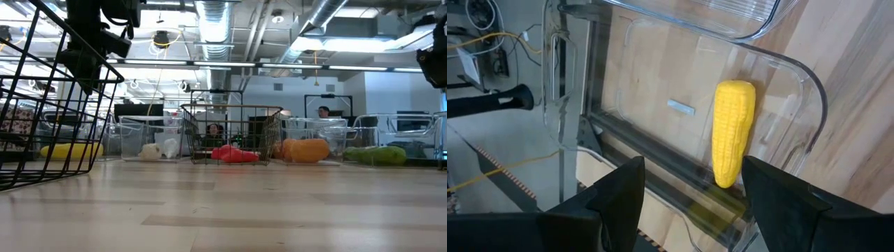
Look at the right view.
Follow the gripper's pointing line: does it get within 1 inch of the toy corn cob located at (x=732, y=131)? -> no
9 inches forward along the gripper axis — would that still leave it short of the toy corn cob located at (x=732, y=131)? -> no
